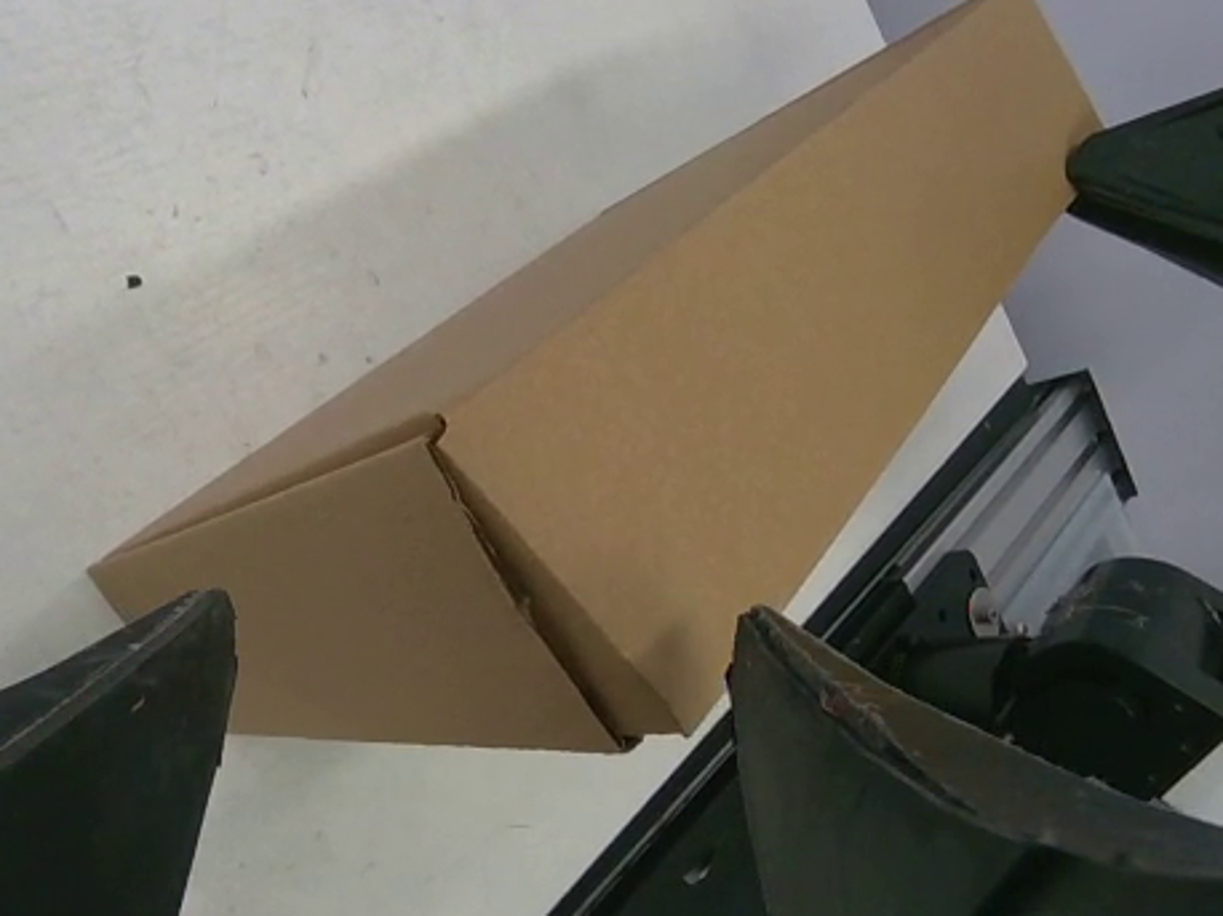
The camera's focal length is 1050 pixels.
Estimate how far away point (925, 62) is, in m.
0.251
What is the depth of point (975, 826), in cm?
7.3
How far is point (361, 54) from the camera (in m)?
0.378
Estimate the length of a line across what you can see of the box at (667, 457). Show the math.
Actual size ≈ 26.1 cm
Endpoints: (264, 733), (1066, 185)
Size in pixels = √((1066 − 264)² + (733 − 185)²) = 971 px
